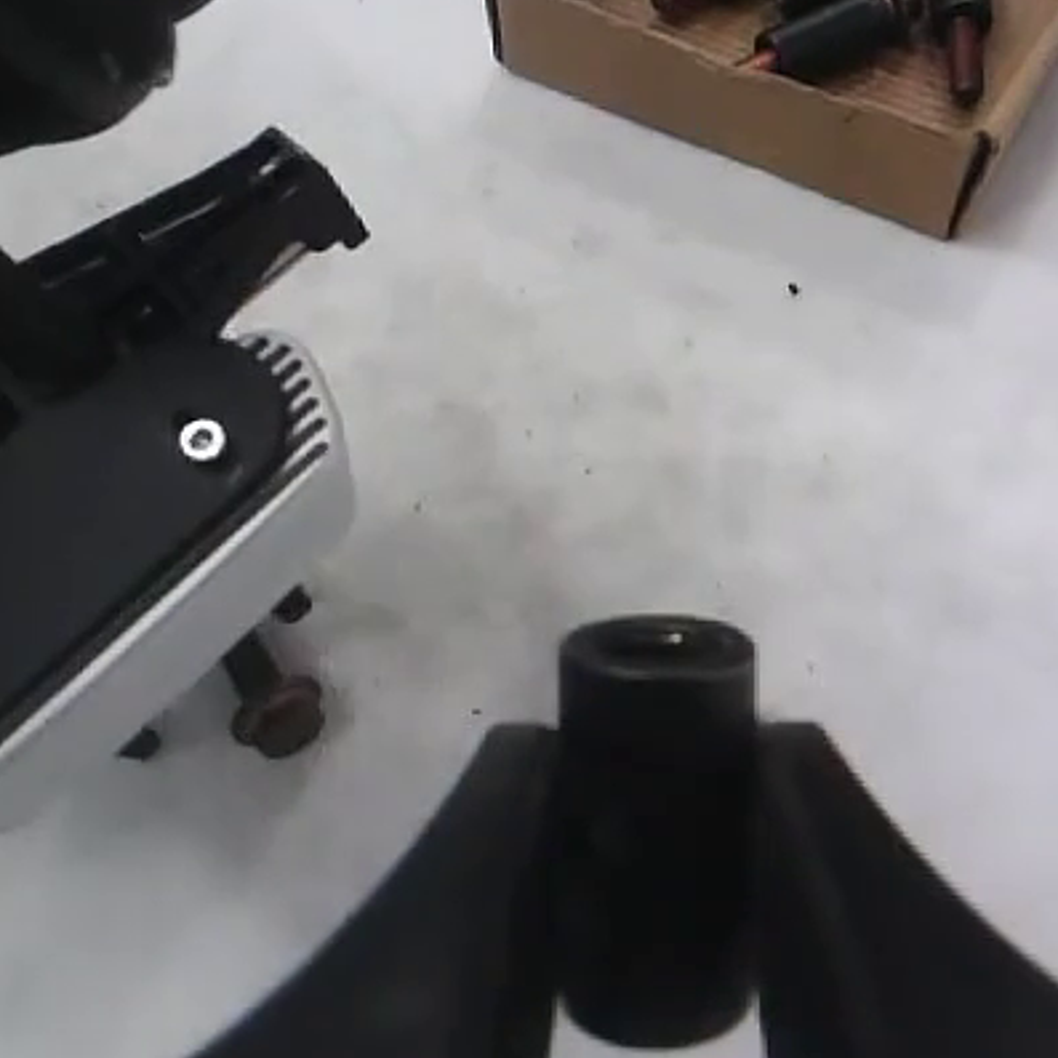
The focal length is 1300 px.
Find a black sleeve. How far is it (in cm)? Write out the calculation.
Position in the image: (648, 819)
Opposite edges: (642, 1048), (661, 614)
Size in pixels = sqrt((661 - 642)^2 + (1048 - 614)^2) = 434 px
Actual size: about 3.6 cm
Depth = focal length * actual size / size in pixels = 1300 * 3.6 / 434 = 10.8 cm
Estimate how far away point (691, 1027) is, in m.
0.110
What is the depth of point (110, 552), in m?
0.160
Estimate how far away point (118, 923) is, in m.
0.278
